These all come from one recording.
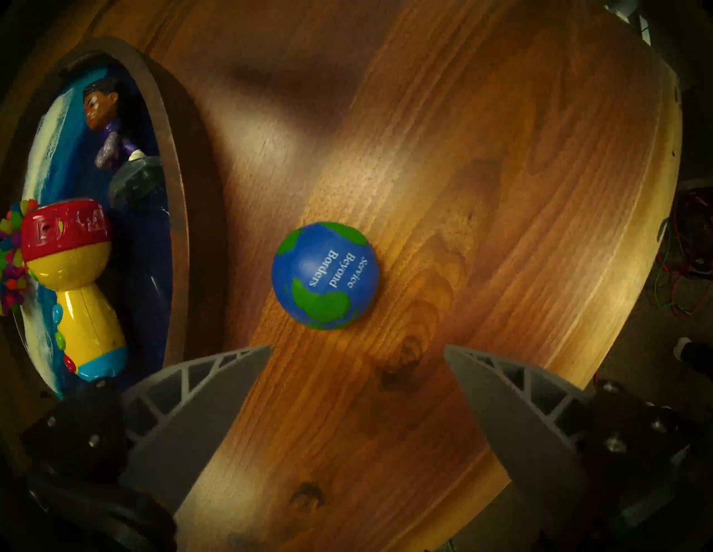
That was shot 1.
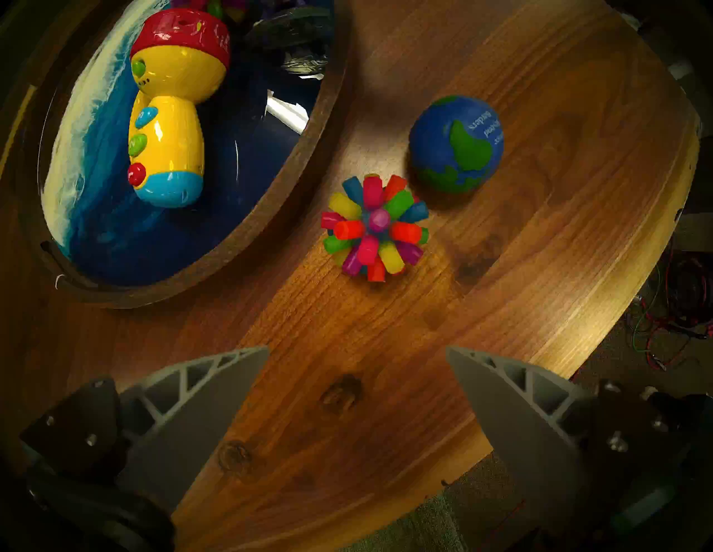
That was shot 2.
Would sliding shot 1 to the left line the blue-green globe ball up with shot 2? no
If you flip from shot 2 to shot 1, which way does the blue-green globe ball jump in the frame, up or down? down
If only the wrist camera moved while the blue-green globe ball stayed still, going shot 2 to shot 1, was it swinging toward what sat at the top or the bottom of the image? the top
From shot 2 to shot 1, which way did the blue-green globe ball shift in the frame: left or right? left
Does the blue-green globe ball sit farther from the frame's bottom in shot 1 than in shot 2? no
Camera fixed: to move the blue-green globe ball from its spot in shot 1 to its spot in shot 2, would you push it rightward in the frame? yes
